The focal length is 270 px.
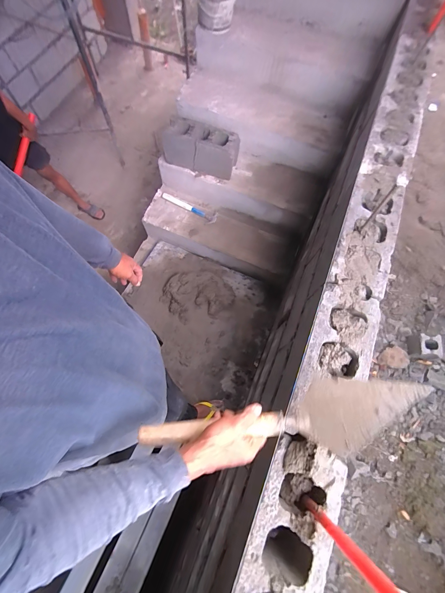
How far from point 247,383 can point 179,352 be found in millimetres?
429

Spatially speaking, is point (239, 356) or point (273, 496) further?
point (239, 356)

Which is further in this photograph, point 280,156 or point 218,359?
point 280,156

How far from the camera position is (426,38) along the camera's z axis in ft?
3.95

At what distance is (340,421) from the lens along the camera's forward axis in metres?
0.48

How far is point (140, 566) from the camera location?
112.6 centimetres

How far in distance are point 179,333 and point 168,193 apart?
3.220ft

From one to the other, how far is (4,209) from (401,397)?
0.61m

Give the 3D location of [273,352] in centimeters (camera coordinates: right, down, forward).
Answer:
(22.2, 24.3, 116.9)

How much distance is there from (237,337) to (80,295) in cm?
134.7

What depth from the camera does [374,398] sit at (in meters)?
0.48

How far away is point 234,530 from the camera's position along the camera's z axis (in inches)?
27.43

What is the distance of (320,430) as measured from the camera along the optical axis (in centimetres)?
48.5

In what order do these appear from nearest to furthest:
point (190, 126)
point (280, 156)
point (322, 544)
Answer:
1. point (322, 544)
2. point (190, 126)
3. point (280, 156)

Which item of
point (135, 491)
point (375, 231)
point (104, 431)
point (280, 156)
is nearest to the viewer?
point (135, 491)

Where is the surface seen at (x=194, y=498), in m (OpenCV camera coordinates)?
(-0.158, 1.158, 1.538)

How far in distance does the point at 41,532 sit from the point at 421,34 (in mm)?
2033

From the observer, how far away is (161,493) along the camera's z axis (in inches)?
14.17

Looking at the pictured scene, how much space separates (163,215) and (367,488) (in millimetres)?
2523

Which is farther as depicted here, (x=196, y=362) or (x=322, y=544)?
(x=196, y=362)

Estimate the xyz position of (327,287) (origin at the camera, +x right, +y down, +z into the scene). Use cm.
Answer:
(28.8, -2.6, 73.7)

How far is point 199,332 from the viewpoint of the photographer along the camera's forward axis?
1.62 meters

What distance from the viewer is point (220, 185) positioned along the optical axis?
1690 millimetres
